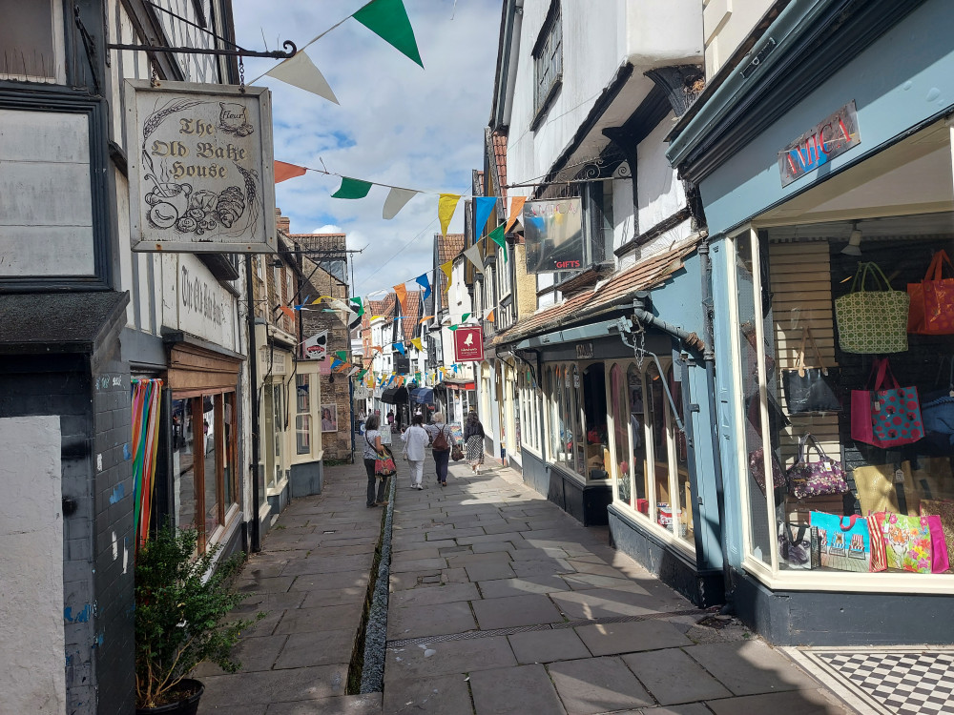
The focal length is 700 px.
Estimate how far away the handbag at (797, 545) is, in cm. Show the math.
Edges: (794, 525), (794, 569)
True span: about 33.9 cm
Apparent span = 569 - 525 = 44 px
Depth = focal length * true span / apparent span = 700 * 33.9 / 44 = 539.3 cm
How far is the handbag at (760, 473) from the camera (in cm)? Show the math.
Edges: (757, 447), (777, 488)
True span: about 35.6 cm
Apparent span = sqrt((777 - 757)^2 + (488 - 447)^2) = 46 px
Depth = focal length * true span / apparent span = 700 * 35.6 / 46 = 541.7 cm
